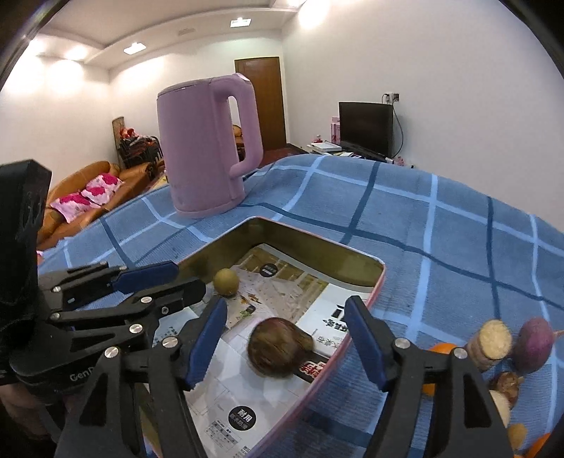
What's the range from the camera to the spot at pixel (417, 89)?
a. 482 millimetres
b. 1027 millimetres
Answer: b
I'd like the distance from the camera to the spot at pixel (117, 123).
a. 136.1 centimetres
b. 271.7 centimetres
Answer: b
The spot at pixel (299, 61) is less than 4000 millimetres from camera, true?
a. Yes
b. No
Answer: a
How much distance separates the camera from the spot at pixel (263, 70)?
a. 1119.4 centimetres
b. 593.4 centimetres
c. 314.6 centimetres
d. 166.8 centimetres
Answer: c
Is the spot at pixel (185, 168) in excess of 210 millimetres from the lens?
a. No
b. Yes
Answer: b
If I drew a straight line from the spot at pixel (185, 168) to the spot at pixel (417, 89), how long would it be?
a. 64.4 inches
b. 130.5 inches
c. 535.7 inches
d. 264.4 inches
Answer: a
